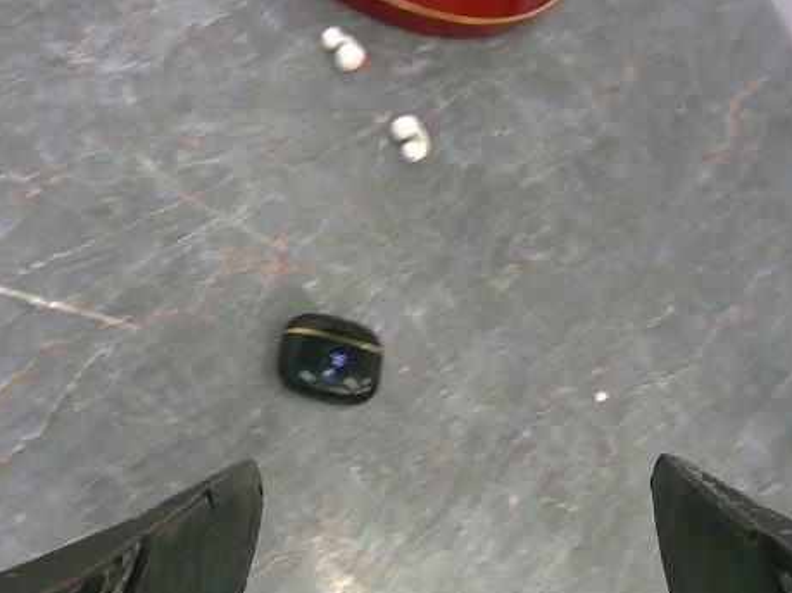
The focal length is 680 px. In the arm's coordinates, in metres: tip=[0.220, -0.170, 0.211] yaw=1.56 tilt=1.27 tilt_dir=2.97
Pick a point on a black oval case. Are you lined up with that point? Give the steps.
Black oval case: at (330, 357)
Going straight down, the gripper lands at: (277, 560)
Gap right in the image ≈ 0.013 m
Gap up in the image ≈ 0.096 m
Image right, in the arm's axes = (cos(yaw), sin(yaw)) = (cos(1.56), sin(1.56)) = (0.011, 1.000)
Image up, in the arm's axes = (-sin(yaw), cos(yaw)) = (-1.000, 0.011)
Move = gap right × image right + gap up × image up = 0.013 × (0.011, 1.000) + 0.096 × (-1.000, 0.011) = (-0.096, 0.014) m
New position = tip + move = (0.220, -0.170) + (-0.096, 0.014) = (0.124, -0.156) m
Length of the move = √((-0.096)² + 0.014²) = 0.097 m
Lined up (within 0.02 m)? 0.097 ≥ 0.02, so no
